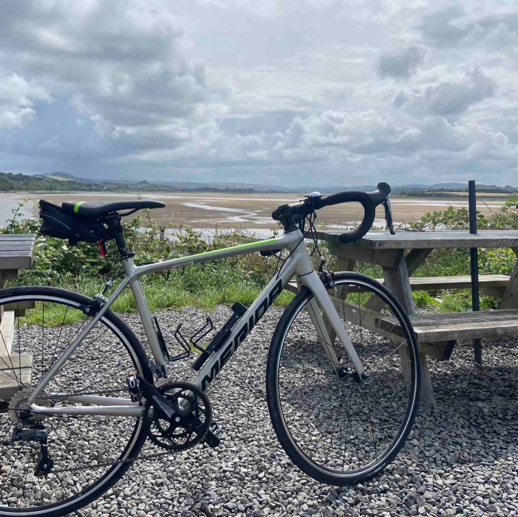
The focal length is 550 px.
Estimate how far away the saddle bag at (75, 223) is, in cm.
218.8
